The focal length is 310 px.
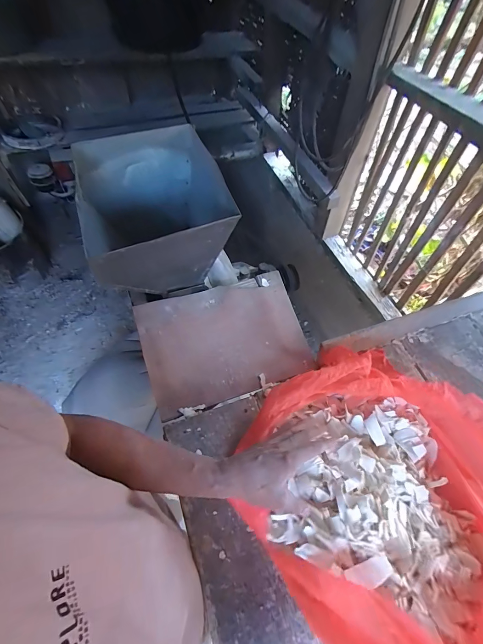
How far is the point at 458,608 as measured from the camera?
39.0 centimetres

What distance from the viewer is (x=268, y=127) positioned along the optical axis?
1.317 metres

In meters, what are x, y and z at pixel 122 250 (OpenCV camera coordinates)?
(-0.156, -0.094, 0.402)

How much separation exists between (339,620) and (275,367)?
1.162 ft

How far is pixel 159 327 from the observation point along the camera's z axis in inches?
22.60

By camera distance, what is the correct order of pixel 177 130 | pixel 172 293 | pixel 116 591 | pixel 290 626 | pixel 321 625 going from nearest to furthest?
pixel 116 591 → pixel 321 625 → pixel 290 626 → pixel 177 130 → pixel 172 293

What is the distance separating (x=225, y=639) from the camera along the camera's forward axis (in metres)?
0.390

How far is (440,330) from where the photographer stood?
0.683m

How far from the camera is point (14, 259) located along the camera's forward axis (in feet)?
4.463

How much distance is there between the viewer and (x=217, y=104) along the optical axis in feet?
5.638

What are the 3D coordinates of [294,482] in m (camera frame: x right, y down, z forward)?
(0.079, 0.240, 0.459)

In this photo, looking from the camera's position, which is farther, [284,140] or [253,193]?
[253,193]

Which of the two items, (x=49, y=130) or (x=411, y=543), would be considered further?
(x=49, y=130)

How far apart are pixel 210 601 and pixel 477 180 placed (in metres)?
1.009

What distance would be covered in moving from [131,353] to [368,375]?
732 millimetres

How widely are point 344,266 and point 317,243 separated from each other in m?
0.180

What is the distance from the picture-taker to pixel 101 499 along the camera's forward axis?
0.945 ft

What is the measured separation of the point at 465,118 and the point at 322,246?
2.429 feet

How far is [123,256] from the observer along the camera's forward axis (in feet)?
1.379

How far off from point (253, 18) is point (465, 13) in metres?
0.888

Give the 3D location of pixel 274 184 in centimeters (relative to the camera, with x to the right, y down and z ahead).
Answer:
(17.7, -72.7, 163.0)

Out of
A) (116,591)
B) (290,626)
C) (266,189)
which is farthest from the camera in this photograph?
(266,189)

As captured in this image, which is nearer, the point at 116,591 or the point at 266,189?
the point at 116,591
